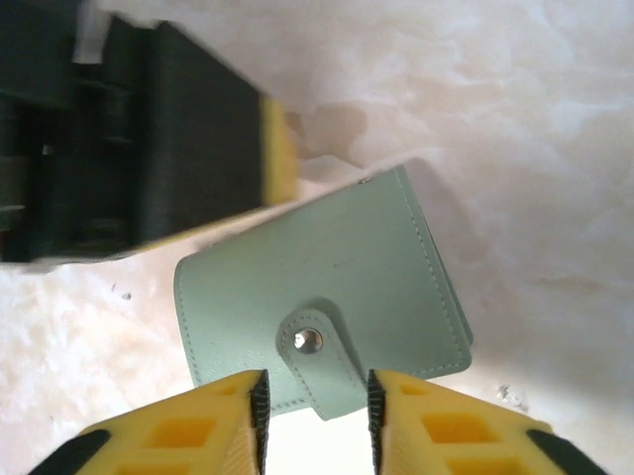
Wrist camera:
Q: Please report the left/right offset of the pale-green bifold card holder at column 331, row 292 from the gripper. Reply in plain English.
A: 0.2 inches right to line up with the pale-green bifold card holder.
Q: Is the gripper pointing at the shiny metal snap tightly enough, meaning within 2 inches?
A: Yep
Q: After going 0.8 inches forward, am I still short of the shiny metal snap?
A: Yep
